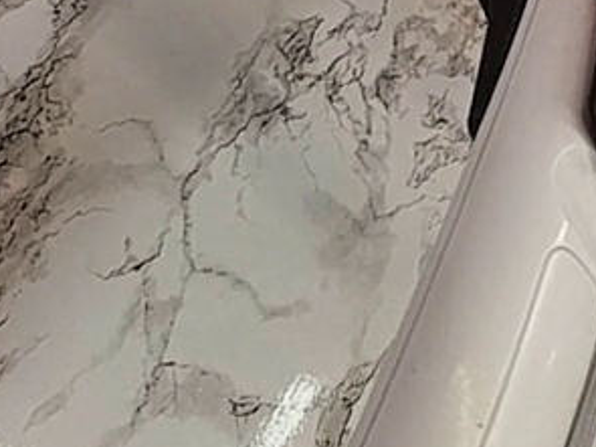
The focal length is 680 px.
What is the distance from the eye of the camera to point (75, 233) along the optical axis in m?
0.249

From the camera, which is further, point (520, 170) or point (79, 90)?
point (79, 90)

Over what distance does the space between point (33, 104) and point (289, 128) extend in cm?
11.9

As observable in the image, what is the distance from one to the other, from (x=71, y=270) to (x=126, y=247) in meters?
0.024

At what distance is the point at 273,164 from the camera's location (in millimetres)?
306

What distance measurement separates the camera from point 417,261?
33.3cm

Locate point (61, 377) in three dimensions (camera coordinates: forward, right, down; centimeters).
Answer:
(23.0, -8.5, 5.5)

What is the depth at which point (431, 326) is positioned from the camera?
102 mm

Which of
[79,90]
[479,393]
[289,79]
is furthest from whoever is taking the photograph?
[289,79]

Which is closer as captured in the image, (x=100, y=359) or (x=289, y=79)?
(x=100, y=359)

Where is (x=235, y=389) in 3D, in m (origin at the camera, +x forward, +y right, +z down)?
(0.264, -0.025, 0.065)

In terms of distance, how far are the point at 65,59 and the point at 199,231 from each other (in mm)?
91

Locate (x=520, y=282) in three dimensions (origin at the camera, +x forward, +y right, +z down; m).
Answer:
(0.103, 0.035, 0.009)

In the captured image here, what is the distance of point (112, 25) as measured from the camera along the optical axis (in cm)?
28.4

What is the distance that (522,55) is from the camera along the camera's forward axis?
0.414ft

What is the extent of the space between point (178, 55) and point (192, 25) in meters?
0.020

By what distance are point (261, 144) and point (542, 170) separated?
0.676 ft

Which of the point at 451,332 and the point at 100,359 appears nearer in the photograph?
the point at 451,332

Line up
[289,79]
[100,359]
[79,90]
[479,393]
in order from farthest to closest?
[289,79]
[79,90]
[100,359]
[479,393]

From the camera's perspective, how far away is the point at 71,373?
23.3 centimetres

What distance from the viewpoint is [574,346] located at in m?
0.108

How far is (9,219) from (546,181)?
0.642 feet

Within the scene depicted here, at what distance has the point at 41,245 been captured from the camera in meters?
0.241
